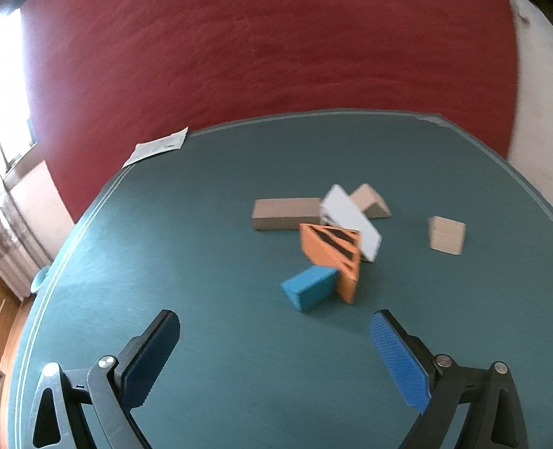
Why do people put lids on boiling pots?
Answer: To trap heat and boil faster
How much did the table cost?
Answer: Can't tell from the photo
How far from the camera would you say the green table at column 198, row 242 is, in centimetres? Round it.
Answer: around 21cm
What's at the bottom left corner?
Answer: A dark gripper finger
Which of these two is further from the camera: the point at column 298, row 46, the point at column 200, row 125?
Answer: the point at column 200, row 125
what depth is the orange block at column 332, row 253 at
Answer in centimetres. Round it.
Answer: around 14cm
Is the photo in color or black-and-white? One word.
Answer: Color
